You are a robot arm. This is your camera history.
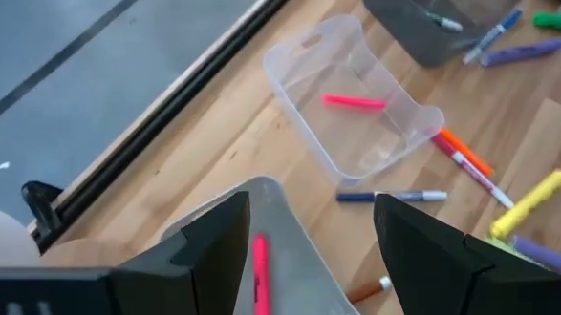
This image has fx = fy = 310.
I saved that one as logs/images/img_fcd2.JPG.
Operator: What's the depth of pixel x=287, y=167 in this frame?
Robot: The depth is 41.0 centimeters.
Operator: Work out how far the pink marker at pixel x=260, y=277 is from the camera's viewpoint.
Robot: 34.7 centimeters or so.
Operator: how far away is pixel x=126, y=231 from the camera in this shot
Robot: Pixel x=126, y=231 sits about 39.4 centimeters away.
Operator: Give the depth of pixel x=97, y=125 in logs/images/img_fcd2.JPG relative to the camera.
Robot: Somewhere near 154.3 centimeters.
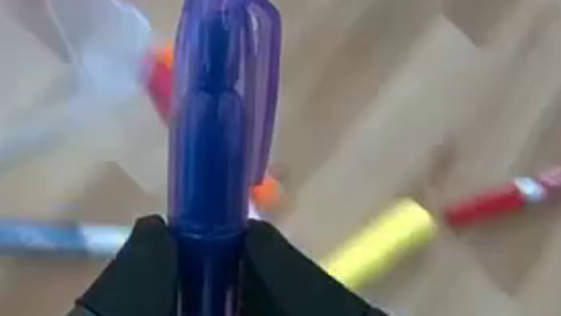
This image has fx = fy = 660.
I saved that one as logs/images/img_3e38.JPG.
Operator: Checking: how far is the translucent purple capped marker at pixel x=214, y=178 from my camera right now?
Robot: That's 9.5 centimeters.
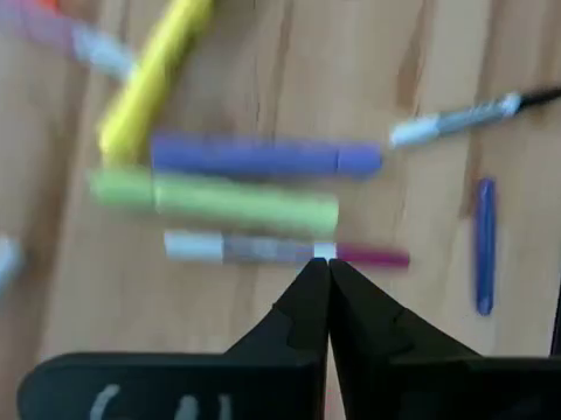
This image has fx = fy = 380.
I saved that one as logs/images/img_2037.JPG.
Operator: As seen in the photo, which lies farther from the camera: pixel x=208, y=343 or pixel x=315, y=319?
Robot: Pixel x=208, y=343, by depth.
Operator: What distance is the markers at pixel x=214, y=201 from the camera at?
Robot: The markers at pixel x=214, y=201 sits about 18.7 centimeters away.
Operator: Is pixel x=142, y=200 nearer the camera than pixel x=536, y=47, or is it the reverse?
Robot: Pixel x=142, y=200, I think.
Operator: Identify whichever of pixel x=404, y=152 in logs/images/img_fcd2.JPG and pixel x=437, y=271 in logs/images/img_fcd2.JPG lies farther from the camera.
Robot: I'd go with pixel x=404, y=152 in logs/images/img_fcd2.JPG.
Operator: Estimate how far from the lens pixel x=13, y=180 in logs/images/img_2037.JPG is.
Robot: Its depth is about 18.1 centimeters.
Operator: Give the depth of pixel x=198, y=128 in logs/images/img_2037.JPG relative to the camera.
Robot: 19.9 centimeters or so.
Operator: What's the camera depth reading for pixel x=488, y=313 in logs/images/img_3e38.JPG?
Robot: About 38.3 centimeters.
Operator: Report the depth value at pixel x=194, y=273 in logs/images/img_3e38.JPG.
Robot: Its depth is about 9.8 centimeters.
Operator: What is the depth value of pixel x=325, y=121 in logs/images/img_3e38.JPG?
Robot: About 35.7 centimeters.
